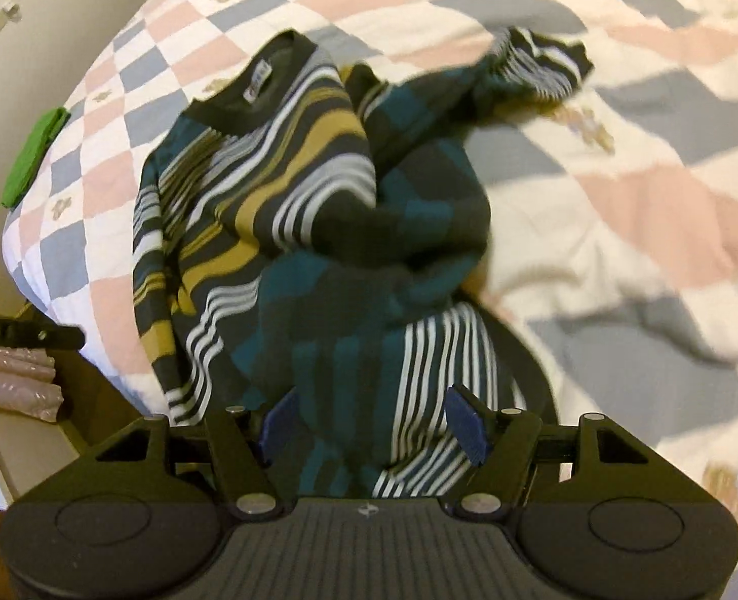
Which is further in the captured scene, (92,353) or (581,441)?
(92,353)

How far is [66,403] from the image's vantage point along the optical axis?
1.134 metres

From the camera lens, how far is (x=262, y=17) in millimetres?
511

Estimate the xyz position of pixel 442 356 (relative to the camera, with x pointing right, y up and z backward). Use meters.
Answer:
(0.042, -0.032, -0.214)

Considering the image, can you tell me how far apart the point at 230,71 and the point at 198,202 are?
0.273 meters

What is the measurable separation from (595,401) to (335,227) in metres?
0.217

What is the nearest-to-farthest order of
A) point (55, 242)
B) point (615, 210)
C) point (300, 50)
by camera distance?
point (615, 210) → point (300, 50) → point (55, 242)

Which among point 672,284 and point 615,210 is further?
point 615,210

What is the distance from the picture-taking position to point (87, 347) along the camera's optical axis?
0.387 m

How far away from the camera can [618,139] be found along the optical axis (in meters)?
0.278

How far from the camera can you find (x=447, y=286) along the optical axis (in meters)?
0.227

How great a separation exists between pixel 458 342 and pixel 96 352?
0.420 meters

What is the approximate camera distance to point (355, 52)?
405 mm

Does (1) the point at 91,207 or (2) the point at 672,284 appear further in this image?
(1) the point at 91,207

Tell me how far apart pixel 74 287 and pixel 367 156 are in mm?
455

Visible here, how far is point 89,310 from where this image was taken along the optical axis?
0.392 metres

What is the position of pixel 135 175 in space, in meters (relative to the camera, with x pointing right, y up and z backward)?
(-0.342, 0.184, -0.460)

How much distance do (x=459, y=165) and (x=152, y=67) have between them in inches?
28.47

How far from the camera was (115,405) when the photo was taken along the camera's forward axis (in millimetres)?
1070

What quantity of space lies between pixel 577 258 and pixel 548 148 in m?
0.104

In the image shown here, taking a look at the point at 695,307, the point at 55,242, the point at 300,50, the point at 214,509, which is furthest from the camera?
the point at 55,242

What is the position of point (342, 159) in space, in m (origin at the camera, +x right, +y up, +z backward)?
(-0.017, 0.093, -0.239)

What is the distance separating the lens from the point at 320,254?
236mm
